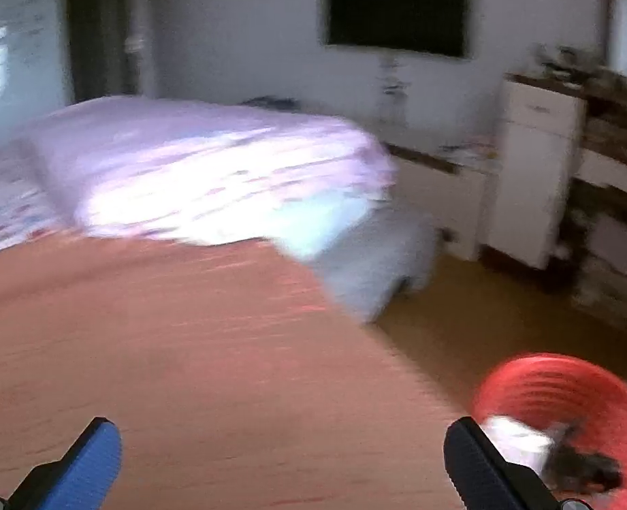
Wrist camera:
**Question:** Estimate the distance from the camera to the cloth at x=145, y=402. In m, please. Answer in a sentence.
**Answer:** The camera sees the cloth at x=145, y=402 at a depth of 0.23 m.

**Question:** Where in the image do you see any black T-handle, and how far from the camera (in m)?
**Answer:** I don't see the black T-handle anywhere in the frame.

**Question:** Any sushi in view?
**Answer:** No.

